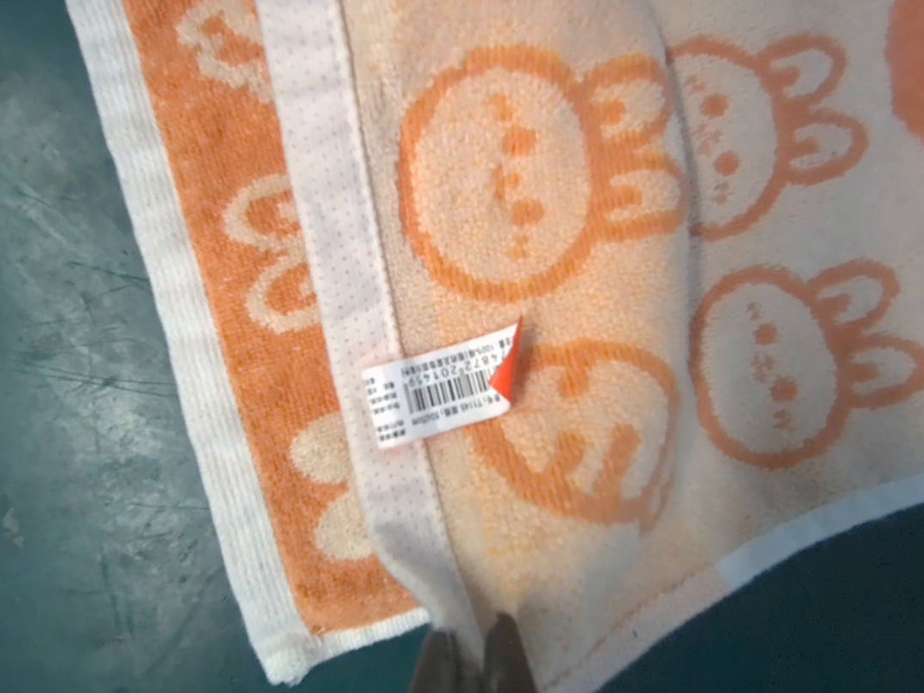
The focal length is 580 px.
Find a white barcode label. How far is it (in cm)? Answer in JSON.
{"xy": [440, 390], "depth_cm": 12.0}
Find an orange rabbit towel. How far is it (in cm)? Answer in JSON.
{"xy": [728, 214], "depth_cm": 13.7}
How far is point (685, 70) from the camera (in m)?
0.13
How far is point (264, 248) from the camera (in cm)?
12.9
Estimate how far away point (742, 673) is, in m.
0.17
